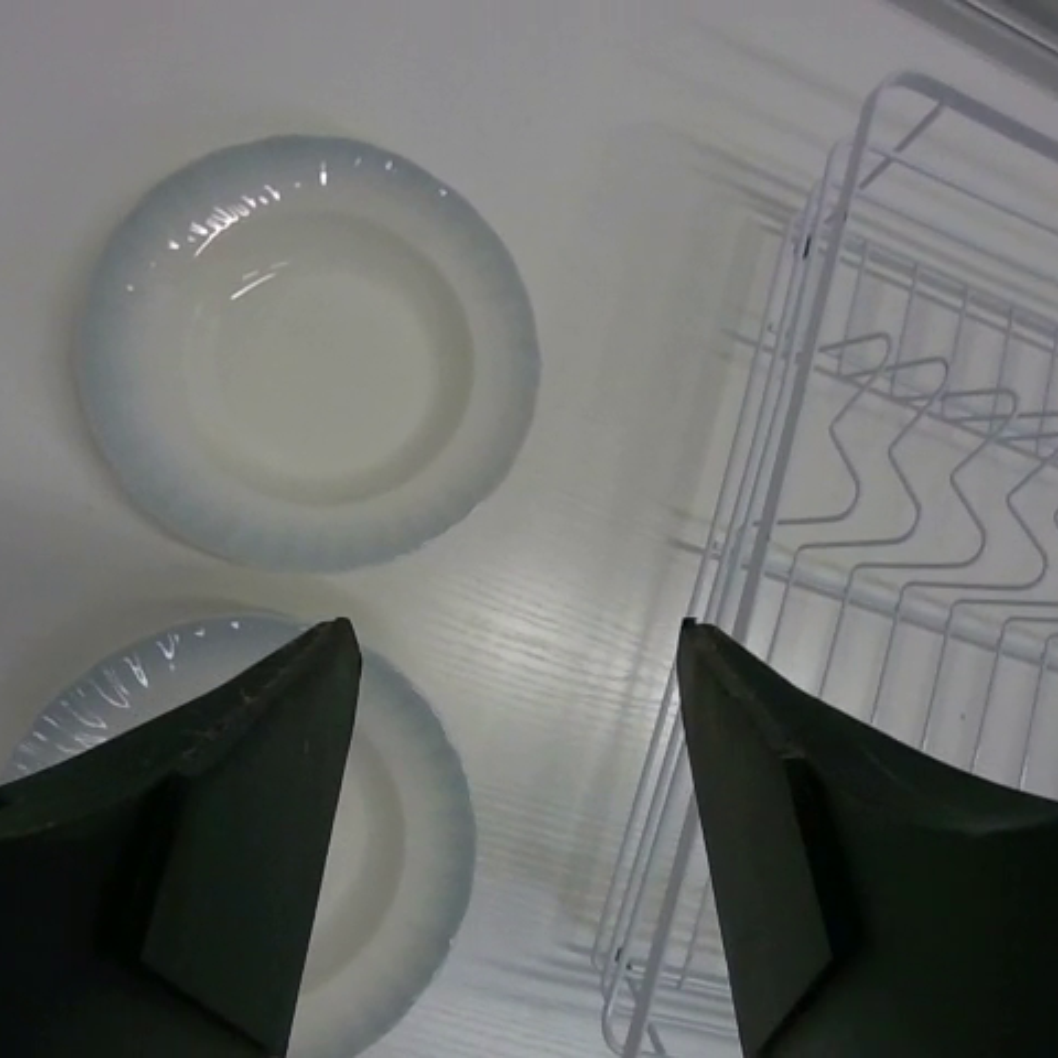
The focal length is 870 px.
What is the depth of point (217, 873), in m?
0.085
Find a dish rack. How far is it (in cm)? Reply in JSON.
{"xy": [977, 545], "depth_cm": 45.8}
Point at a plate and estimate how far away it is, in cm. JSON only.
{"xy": [307, 369], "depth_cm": 37.7}
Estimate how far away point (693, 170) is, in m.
0.438
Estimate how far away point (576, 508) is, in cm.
40.6
